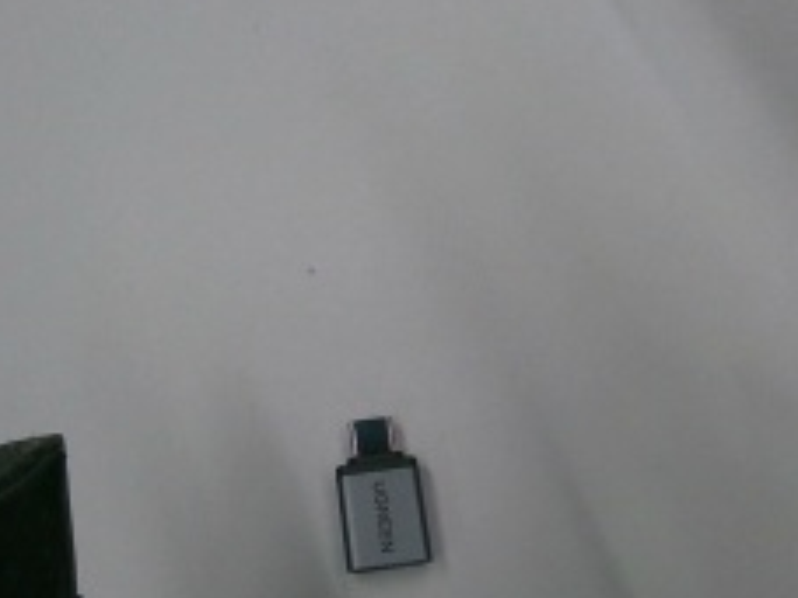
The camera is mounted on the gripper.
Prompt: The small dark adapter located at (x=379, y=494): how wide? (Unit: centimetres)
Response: 1.4 cm.

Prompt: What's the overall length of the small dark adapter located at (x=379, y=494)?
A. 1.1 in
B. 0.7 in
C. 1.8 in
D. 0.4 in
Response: A

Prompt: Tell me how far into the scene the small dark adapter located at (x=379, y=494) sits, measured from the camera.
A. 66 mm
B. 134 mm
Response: B

